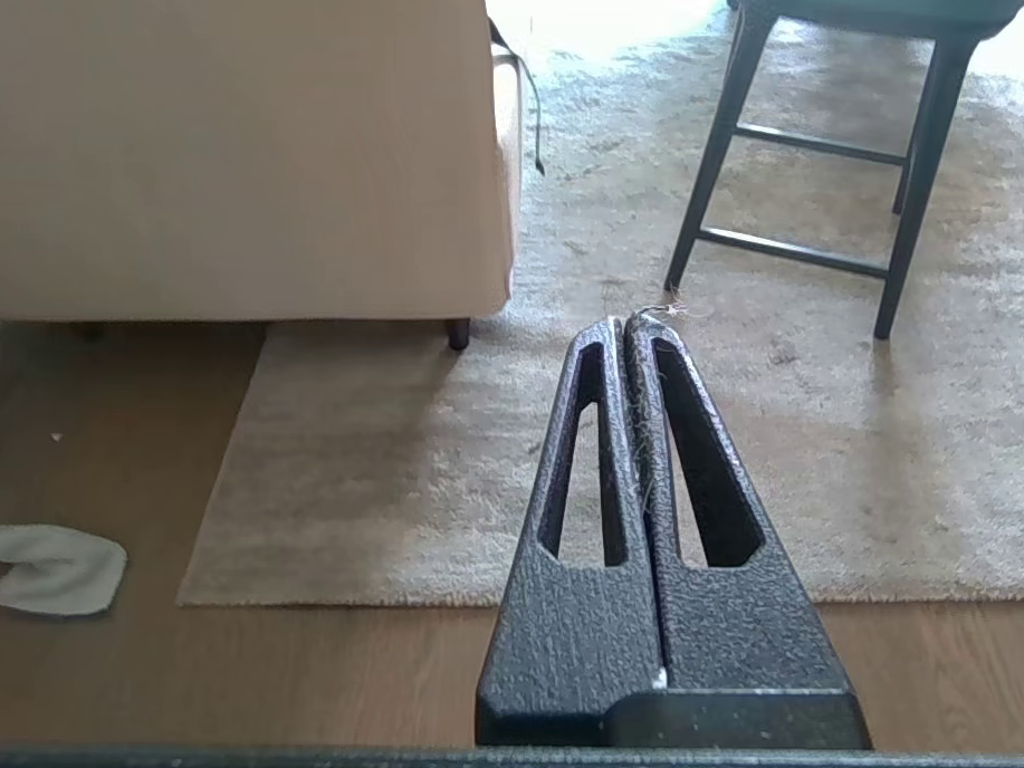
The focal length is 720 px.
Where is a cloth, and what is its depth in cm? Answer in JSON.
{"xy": [49, 568], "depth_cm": 94.5}
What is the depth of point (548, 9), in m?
1.966
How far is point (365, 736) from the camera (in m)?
0.825
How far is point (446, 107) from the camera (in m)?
0.807
